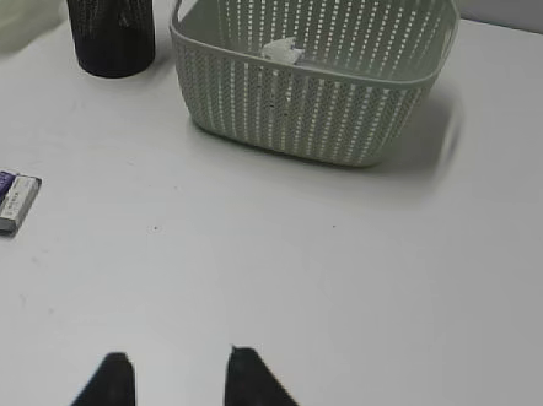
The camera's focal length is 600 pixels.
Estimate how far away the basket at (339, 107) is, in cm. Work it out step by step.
Physical span ≈ 18.7 cm
Edges: (179, 83), (433, 83)
Span in the image = 433 - 179 = 254 px
Distance from the camera = focal length * physical span / span in the image = 600 * 18.7 / 254 = 44.2 cm
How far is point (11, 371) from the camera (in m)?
0.377
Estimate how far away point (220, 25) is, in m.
0.544
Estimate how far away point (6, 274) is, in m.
0.425
